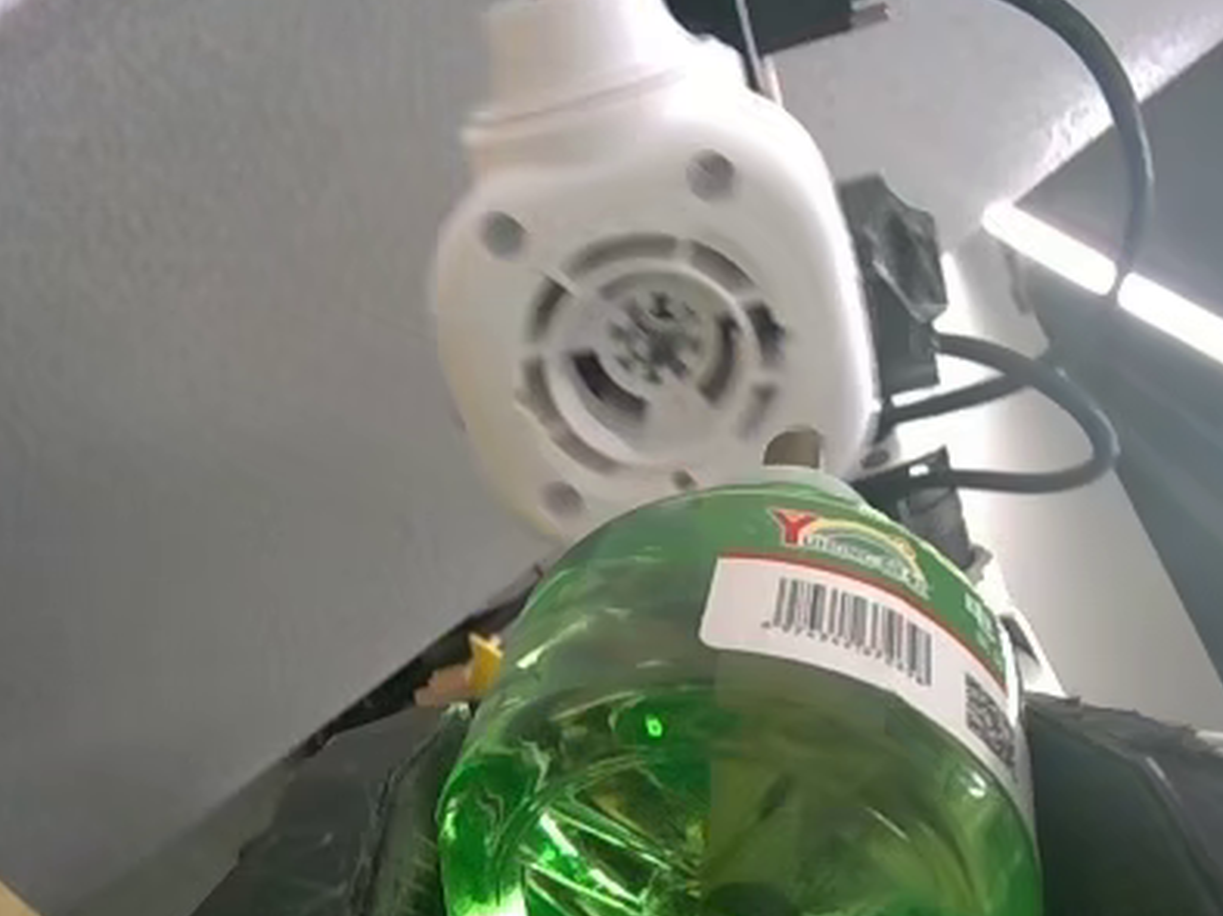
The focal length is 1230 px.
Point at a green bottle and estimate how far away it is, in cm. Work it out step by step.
Pixel: (737, 830)
Opposite edges: (440, 826), (1026, 761)
Apparent size = sqrt((1026 - 440)**2 + (826 - 761)**2) = 590 px
Physical size ~ 4.1 cm
Depth = focal length * physical size / apparent size = 1230 * 4.1 / 590 = 8.5 cm
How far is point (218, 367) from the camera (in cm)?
66.9
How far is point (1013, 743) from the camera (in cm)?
8.7
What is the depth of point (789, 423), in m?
0.158
